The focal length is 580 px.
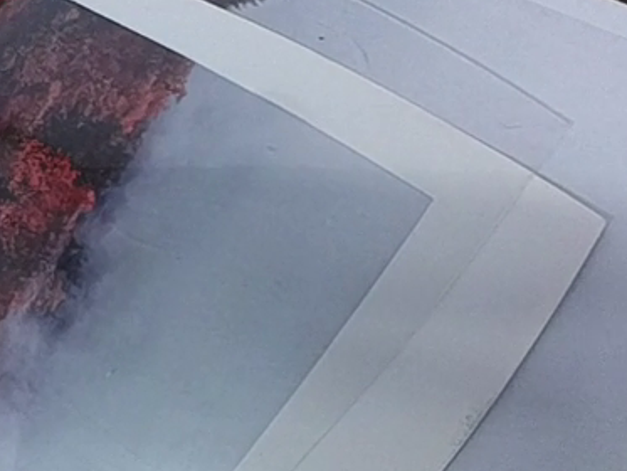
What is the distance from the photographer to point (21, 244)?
207mm

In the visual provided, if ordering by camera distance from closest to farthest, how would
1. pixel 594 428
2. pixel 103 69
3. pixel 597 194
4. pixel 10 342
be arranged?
pixel 594 428, pixel 597 194, pixel 10 342, pixel 103 69

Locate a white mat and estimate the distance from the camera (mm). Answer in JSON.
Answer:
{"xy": [335, 367], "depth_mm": 172}

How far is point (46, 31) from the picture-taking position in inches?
9.46

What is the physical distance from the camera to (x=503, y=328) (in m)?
0.167

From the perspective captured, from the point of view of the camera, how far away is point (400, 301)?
174 millimetres

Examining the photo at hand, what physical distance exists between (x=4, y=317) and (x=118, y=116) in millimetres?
91

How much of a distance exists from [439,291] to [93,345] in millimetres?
119

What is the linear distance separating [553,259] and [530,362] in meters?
0.033

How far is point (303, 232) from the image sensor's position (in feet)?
0.612

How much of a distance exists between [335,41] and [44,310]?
148mm

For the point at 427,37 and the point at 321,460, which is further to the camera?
the point at 427,37

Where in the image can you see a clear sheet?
(410,81)

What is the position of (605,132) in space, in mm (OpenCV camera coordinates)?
(102, -36, 181)

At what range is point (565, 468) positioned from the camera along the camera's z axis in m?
0.152

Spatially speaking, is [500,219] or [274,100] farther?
[274,100]

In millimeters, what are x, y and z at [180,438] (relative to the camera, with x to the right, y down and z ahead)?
(-42, 65, 174)

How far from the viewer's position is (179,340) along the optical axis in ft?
0.603

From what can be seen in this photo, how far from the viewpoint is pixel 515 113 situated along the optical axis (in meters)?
0.189
